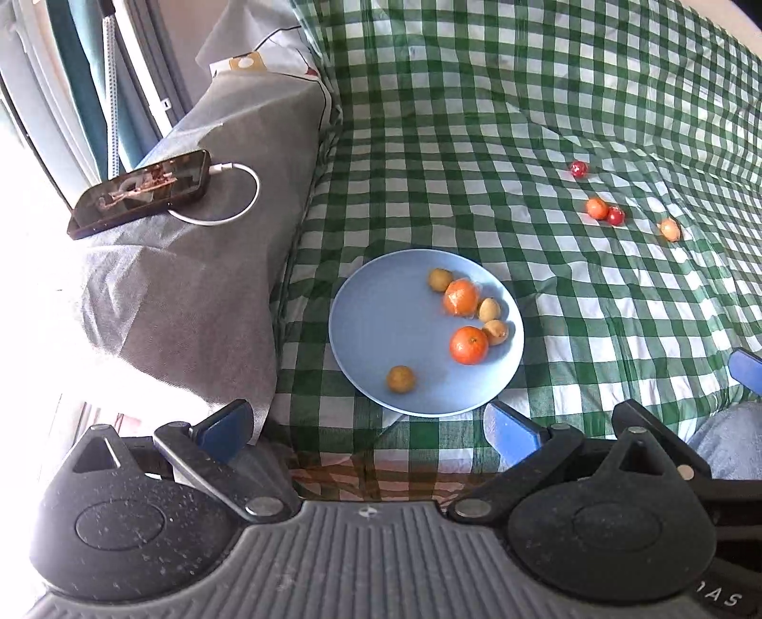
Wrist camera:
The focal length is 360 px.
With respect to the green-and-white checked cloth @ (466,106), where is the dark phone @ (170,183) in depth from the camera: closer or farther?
Closer
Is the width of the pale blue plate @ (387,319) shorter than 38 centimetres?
Yep
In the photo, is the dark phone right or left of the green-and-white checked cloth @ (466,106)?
Left
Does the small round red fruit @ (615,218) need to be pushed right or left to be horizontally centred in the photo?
Left
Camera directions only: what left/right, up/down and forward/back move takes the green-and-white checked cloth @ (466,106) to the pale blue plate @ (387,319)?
Left 16.8 centimetres / down 41.0 centimetres / back 20.4 centimetres
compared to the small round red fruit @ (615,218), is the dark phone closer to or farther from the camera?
Closer
